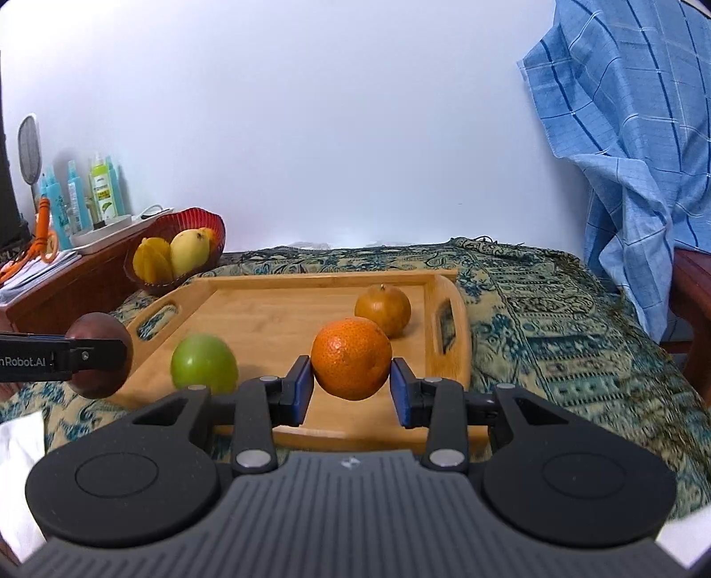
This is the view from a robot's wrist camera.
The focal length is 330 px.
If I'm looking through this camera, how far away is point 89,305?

0.499 metres.

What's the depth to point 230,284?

0.465 metres.

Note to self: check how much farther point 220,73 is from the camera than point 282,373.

0.335 metres.

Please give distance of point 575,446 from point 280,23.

0.815 metres.

